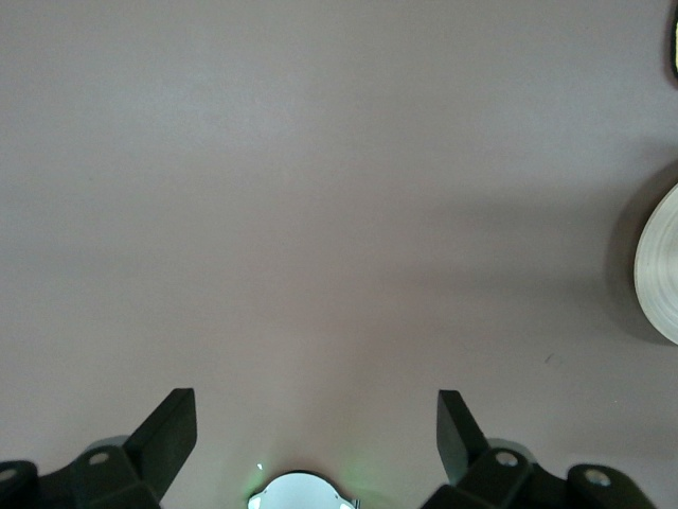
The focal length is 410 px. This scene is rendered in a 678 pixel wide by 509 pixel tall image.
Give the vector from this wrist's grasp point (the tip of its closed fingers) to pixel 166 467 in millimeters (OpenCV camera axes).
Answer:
(-45, 3, -37)

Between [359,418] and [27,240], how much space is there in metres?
0.596

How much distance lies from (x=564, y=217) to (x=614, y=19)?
25.8cm

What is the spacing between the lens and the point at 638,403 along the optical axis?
0.658 m

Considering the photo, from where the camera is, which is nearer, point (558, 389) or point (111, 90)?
point (111, 90)

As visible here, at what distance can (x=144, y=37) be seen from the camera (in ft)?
1.800

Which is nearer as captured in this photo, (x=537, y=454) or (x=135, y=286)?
(x=135, y=286)

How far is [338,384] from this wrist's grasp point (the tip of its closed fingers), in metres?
0.524

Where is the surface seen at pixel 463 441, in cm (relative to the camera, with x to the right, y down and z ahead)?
(3.5, 5.3, 11.8)

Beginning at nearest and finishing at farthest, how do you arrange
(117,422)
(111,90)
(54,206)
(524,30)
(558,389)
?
(524,30), (111,90), (54,206), (558,389), (117,422)

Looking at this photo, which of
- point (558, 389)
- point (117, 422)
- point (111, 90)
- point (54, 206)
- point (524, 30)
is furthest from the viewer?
point (117, 422)

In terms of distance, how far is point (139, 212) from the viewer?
24.01 inches

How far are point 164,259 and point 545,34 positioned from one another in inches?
24.32

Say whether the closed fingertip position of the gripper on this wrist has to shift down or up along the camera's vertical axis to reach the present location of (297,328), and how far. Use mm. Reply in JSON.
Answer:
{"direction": "down", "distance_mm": 46}

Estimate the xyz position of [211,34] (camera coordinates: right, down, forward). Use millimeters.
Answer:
(-175, -300, 544)

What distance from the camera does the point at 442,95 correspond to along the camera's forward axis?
21.71 inches

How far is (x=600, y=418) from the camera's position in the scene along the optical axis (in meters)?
0.667

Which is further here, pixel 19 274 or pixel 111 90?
pixel 19 274

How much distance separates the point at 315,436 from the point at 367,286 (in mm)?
282

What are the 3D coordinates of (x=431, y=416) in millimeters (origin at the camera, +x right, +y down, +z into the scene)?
(148, 260, 678)

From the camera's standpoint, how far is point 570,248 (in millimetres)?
599

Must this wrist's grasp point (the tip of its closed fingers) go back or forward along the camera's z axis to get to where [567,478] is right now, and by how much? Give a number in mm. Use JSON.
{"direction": "back", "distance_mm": 63}

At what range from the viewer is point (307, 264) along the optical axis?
619mm

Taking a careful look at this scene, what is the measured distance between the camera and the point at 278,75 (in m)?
0.553

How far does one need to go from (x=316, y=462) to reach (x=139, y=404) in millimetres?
319

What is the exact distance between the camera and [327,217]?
59.9 cm

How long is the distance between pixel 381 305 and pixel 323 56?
1.189 ft
